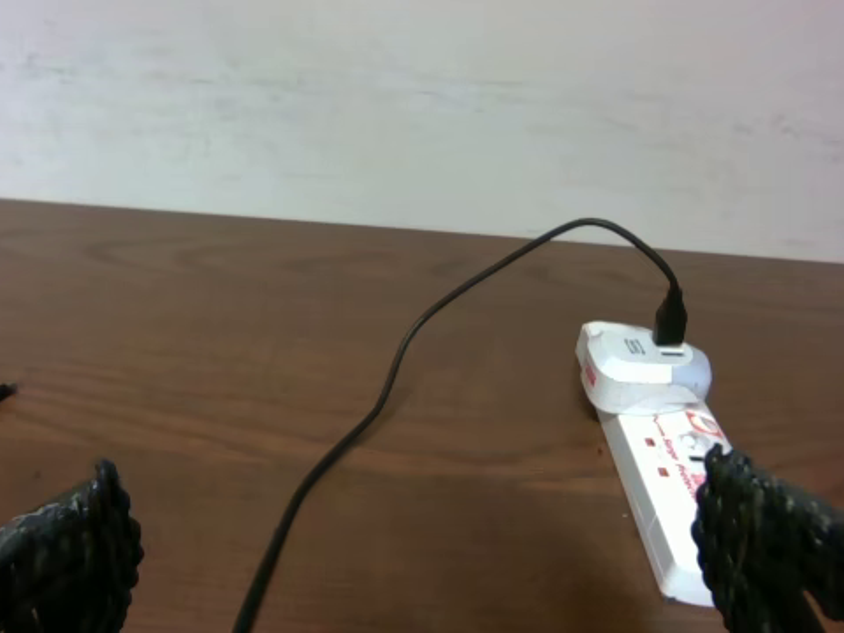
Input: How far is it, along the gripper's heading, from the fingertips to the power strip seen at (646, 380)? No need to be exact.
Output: 21 cm
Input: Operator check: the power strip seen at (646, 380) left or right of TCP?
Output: Right
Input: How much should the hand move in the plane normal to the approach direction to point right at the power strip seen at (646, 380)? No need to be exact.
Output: 14 cm to the right / 10 cm down
